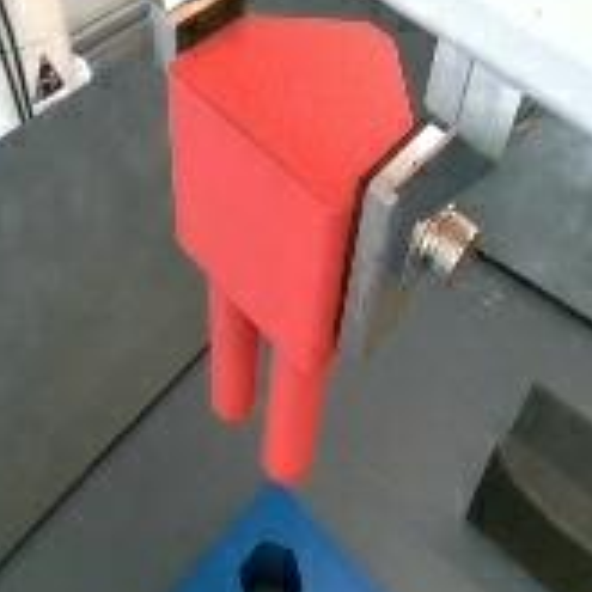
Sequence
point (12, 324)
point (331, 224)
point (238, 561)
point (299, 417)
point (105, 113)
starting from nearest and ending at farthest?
point (331, 224)
point (299, 417)
point (238, 561)
point (12, 324)
point (105, 113)

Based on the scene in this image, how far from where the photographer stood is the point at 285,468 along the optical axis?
7.50 inches

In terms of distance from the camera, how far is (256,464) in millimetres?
472

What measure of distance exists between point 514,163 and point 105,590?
51.0 centimetres

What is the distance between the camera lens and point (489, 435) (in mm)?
505

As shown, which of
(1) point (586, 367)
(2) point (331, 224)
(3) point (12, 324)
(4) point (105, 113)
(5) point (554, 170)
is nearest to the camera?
(2) point (331, 224)

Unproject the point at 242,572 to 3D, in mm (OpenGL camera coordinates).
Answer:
(-37, -142, -375)

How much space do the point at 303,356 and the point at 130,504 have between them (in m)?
0.357

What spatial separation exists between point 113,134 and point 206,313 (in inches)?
5.83

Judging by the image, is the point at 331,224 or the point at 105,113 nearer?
the point at 331,224

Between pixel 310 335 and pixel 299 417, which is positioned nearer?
pixel 310 335

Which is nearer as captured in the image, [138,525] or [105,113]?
[138,525]

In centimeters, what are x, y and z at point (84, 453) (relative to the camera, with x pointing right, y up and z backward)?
(-17.7, -9.9, -45.1)

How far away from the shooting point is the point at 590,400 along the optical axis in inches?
21.07

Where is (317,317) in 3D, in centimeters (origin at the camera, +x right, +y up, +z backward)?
(0.5, -0.4, -12.7)

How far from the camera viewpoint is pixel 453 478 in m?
0.479

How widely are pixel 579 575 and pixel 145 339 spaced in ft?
1.202

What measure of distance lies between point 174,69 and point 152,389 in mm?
387

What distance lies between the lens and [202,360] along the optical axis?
0.531 meters

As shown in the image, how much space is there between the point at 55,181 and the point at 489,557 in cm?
41.5

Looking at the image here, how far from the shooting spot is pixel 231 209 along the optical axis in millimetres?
133

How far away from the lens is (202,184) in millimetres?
137

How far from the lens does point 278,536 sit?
385mm
